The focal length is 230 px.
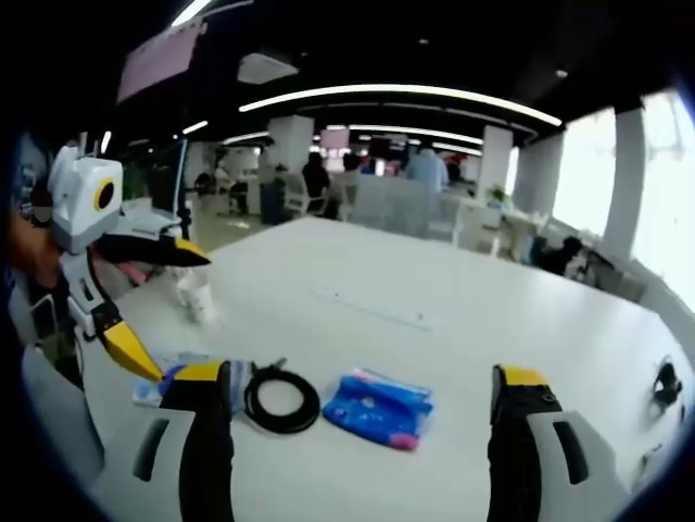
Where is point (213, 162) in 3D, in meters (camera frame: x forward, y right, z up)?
(4.584, -3.660, 2.591)

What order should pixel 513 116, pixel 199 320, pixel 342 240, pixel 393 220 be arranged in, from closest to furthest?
pixel 199 320
pixel 342 240
pixel 393 220
pixel 513 116

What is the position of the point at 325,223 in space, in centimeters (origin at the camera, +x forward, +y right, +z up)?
(109.3, -15.7, 19.9)

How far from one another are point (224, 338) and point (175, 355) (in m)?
0.105

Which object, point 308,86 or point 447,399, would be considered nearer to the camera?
point 447,399

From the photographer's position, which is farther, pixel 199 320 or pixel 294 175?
pixel 294 175

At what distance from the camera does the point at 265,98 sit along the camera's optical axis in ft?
12.155

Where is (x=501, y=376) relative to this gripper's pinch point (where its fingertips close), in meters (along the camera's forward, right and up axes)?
(-0.048, 0.053, 0.006)

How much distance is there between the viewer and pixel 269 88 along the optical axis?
3415 mm

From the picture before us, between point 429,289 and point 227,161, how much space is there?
574.9cm

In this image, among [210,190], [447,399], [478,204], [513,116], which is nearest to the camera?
[447,399]

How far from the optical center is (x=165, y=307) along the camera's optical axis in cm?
39.8

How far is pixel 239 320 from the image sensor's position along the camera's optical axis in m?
0.416

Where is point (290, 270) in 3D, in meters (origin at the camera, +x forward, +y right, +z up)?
(0.634, -0.190, -0.015)

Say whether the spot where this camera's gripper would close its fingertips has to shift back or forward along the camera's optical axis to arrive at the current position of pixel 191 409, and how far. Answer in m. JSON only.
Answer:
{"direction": "back", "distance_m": 0.074}

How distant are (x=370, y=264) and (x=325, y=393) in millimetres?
464

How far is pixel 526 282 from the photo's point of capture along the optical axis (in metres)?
0.683

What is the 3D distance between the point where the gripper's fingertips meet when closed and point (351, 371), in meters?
0.241

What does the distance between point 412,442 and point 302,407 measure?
0.495 feet

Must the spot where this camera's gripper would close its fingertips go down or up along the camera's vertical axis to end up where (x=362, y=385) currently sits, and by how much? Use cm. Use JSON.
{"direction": "down", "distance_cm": 10.3}

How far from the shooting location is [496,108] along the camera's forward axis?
3286 mm

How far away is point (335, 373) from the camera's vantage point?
0.332 m

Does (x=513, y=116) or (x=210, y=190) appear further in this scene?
(x=210, y=190)

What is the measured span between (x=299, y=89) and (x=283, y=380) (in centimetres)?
486.4

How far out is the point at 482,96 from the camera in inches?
102.40

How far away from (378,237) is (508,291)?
55.6 centimetres

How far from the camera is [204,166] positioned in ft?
14.653
